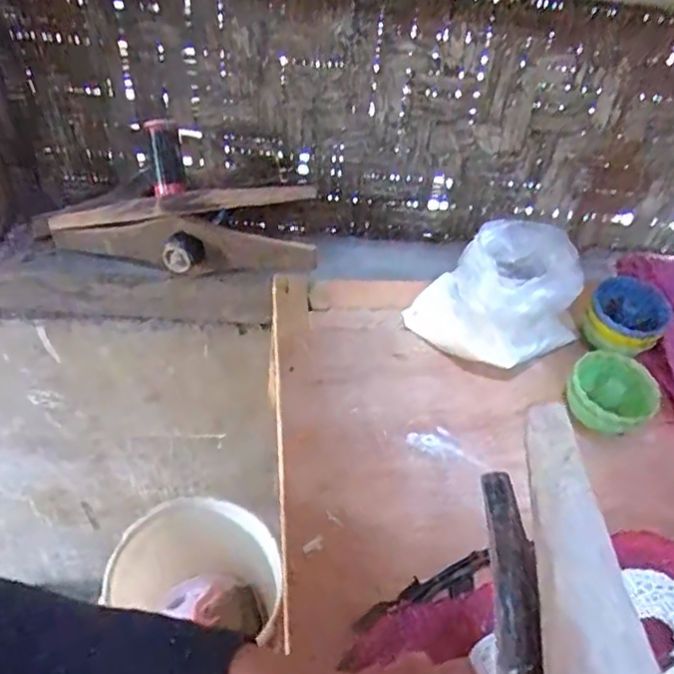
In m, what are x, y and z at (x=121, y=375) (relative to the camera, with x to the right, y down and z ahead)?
(-0.274, 0.049, 0.800)

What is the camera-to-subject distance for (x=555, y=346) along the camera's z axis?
20.52 inches

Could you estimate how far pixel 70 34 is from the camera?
65.4 centimetres

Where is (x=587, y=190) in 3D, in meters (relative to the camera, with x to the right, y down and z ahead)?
(0.309, -0.180, 0.776)

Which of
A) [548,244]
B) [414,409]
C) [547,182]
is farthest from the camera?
[547,182]

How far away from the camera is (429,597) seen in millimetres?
370

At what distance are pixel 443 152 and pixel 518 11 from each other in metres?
0.161

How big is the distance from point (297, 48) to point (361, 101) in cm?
8.7

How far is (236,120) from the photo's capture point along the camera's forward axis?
0.706 meters

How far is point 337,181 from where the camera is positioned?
0.755 meters

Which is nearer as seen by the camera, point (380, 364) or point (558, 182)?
point (380, 364)

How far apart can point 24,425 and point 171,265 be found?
362mm

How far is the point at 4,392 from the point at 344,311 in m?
0.530

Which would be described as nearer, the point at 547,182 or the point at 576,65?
the point at 576,65

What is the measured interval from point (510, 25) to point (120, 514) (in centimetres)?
89.3

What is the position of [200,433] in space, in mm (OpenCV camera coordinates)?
(-190, 134, 880)

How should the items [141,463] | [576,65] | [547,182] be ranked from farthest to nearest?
[141,463], [547,182], [576,65]

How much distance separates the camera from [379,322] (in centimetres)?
52.9

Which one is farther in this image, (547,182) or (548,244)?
(547,182)

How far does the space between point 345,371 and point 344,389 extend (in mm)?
17

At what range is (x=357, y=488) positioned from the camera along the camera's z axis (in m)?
0.427

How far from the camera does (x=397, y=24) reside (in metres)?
0.638

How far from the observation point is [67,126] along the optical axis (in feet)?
2.243
